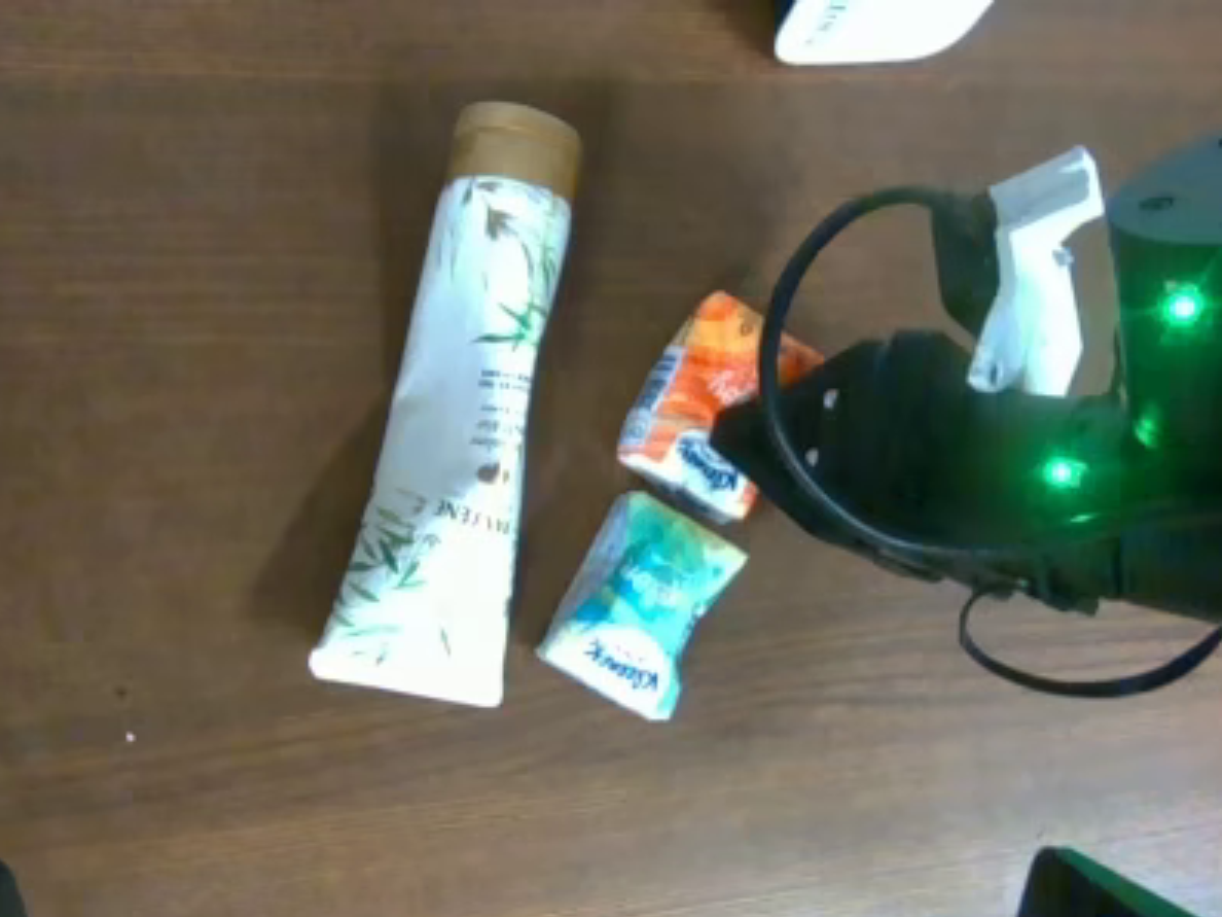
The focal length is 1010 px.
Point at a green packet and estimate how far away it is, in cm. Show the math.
Pixel: (661, 566)
Endpoints: (598, 694), (687, 517)
Size in the image = √((687 - 598)² + (694 - 517)²) = 198 px
Real size ≈ 7.3 cm
Depth = focal length · real size / size in the image = 1010 · 7.3 / 198 = 37.2 cm
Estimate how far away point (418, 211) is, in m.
0.39
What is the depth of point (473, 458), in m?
0.35
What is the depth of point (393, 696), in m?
0.38
